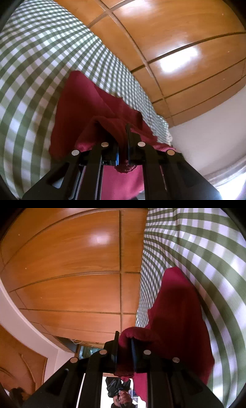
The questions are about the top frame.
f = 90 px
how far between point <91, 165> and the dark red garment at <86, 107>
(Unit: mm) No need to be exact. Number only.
109
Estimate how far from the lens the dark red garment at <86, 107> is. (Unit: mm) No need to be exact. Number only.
149
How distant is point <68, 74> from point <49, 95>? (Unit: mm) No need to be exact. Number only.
71
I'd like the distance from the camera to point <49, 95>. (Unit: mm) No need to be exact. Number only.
118
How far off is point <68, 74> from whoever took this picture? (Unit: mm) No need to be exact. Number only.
170
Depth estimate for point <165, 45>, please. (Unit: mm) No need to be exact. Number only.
422
